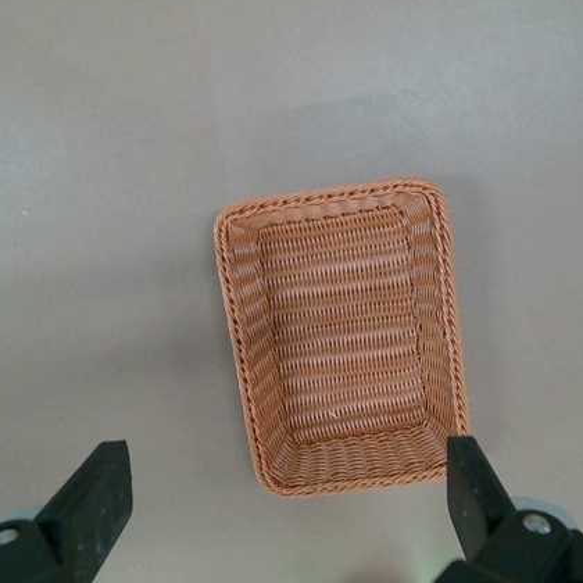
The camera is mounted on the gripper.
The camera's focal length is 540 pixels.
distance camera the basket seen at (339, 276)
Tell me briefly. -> From where the picture was taken, the basket seen at (339, 276) is about 24.7 in away.
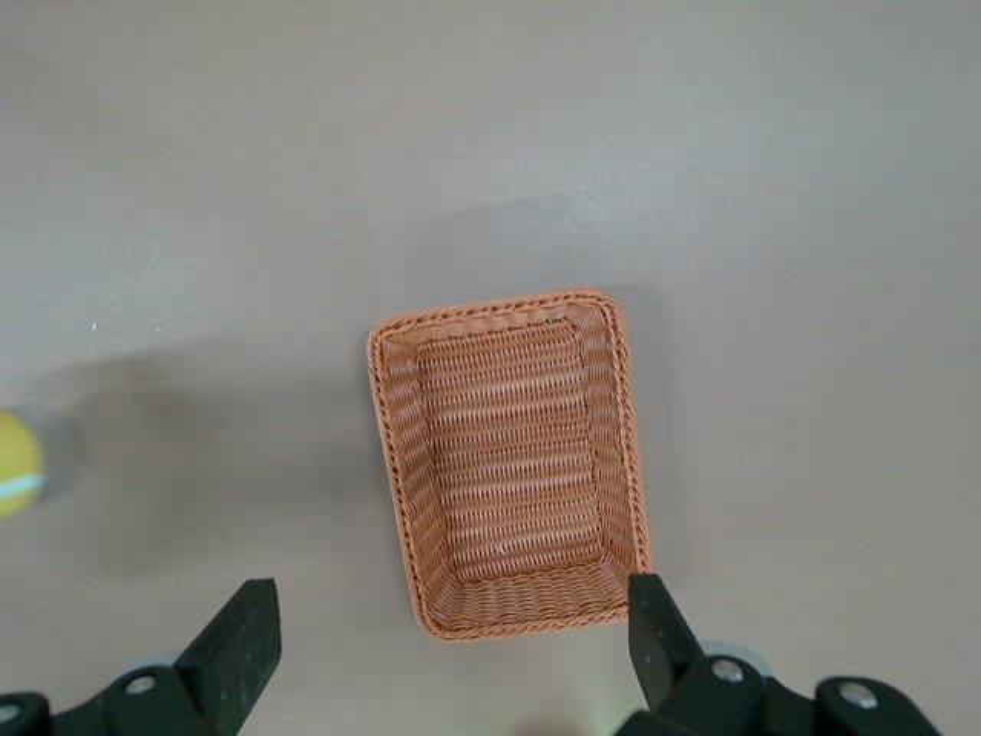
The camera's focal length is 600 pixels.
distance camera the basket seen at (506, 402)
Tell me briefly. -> From where the picture was taken, the basket seen at (506, 402) is about 24.7 in away.
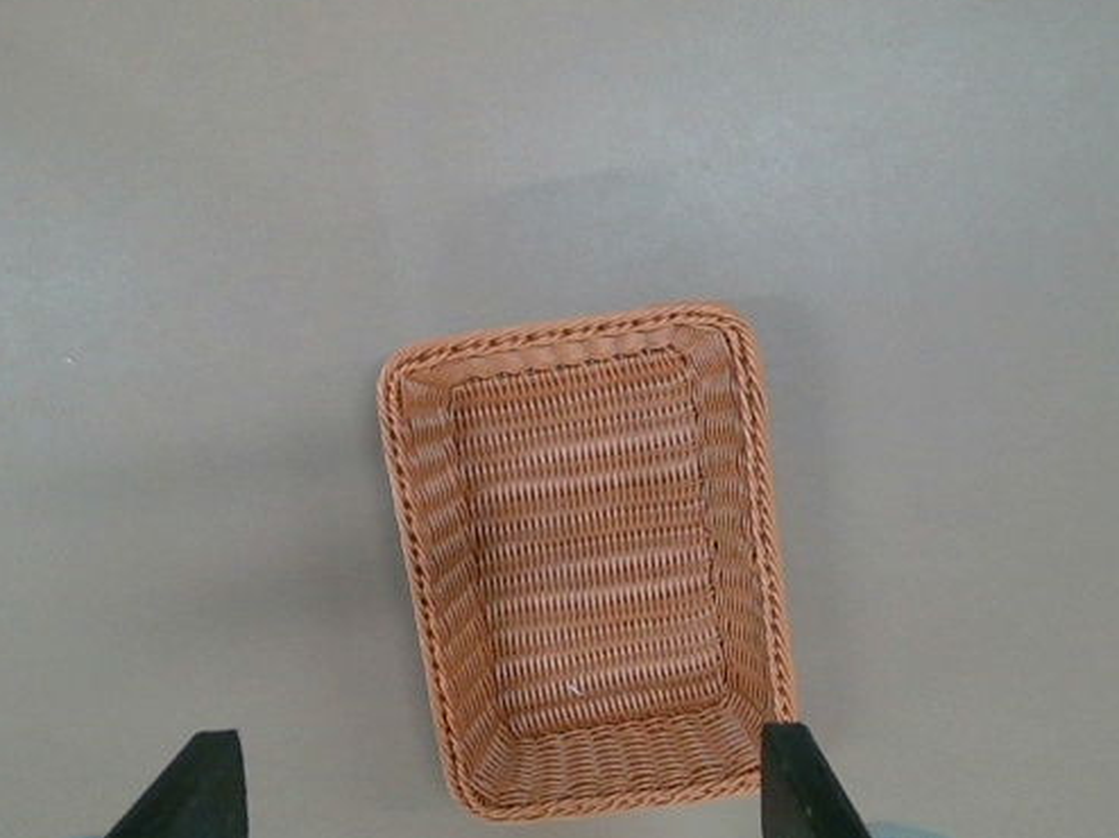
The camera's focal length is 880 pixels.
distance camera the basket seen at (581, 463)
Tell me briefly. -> From where the picture was taken, the basket seen at (581, 463) is about 24.7 in away.
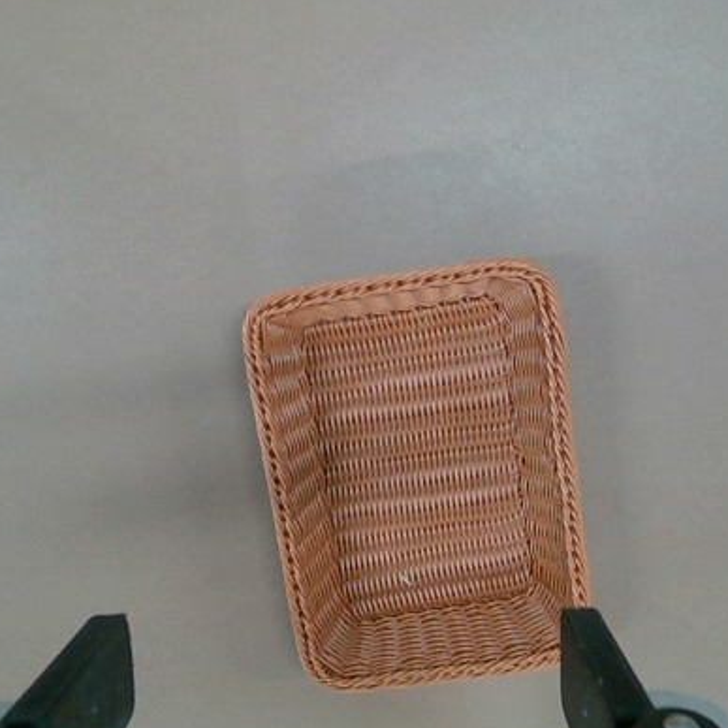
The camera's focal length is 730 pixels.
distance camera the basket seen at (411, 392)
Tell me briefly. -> From where the picture was taken, the basket seen at (411, 392) is about 24.7 in away.
